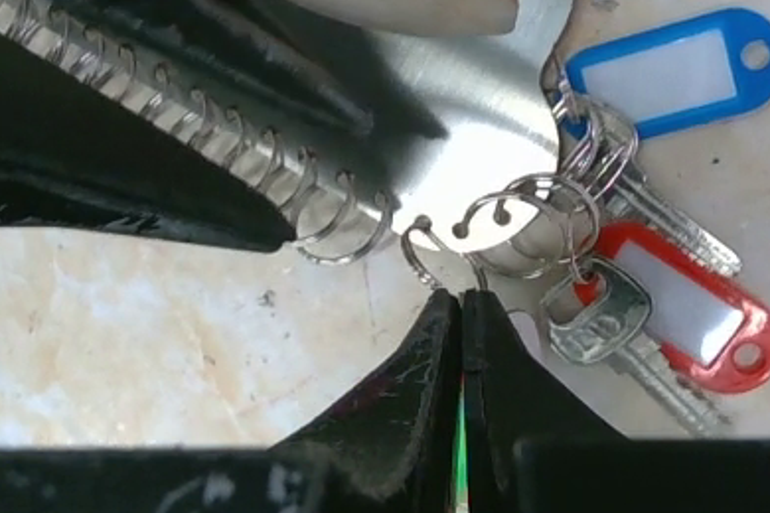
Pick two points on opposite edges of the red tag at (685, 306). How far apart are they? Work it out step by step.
Real span: about 1.9 cm
Opposite edges: (659, 341), (711, 272)
Apparent span = sqrt((711 - 659)^2 + (341 - 272)^2) = 86 px
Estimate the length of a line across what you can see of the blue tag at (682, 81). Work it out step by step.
Real span: about 2.2 cm
Opposite edges: (667, 27), (695, 125)
Apparent span = sqrt((695 - 667)^2 + (125 - 27)^2) = 102 px
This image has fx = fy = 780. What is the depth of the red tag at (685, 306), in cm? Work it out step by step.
Distance from the camera = focal length * real span / apparent span = 780 * 1.9 / 86 = 17.2 cm
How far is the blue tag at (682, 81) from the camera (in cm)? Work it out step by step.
Distance from the camera = focal length * real span / apparent span = 780 * 2.2 / 102 = 16.8 cm
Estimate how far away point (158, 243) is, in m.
0.184
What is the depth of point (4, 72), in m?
0.109
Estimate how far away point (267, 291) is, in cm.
18.1
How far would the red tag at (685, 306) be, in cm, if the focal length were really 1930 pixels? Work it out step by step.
Distance from the camera = focal length * real span / apparent span = 1930 * 1.9 / 86 = 42.6 cm
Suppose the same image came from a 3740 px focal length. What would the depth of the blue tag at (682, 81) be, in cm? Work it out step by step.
Distance from the camera = focal length * real span / apparent span = 3740 * 2.2 / 102 = 80.7 cm
